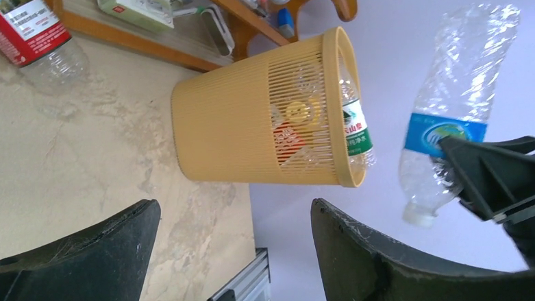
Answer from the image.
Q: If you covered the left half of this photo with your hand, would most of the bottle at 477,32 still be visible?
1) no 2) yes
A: 2
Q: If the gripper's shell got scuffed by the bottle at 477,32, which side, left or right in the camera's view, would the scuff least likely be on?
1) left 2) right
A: 1
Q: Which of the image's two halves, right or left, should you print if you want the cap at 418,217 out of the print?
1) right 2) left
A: 2
